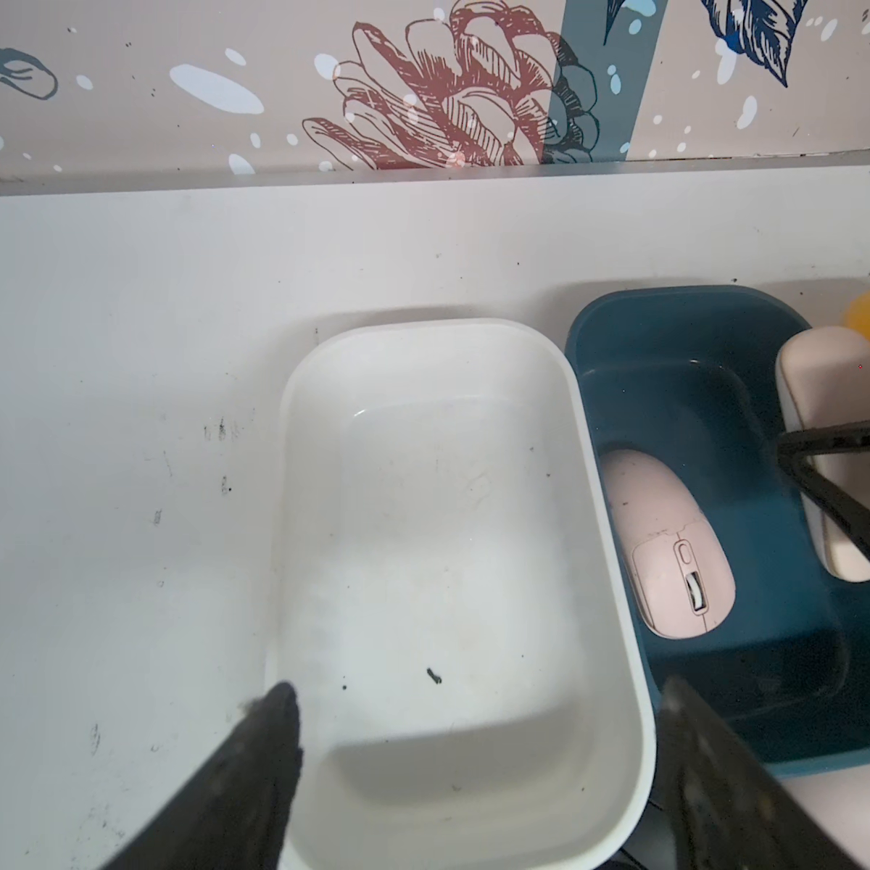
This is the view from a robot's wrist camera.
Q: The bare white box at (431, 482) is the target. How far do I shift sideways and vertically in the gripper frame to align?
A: 2.8cm left and 8.3cm down
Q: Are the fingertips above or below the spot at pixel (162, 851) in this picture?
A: Above
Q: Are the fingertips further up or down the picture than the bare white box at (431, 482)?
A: Down
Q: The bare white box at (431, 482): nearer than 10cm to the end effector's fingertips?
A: No
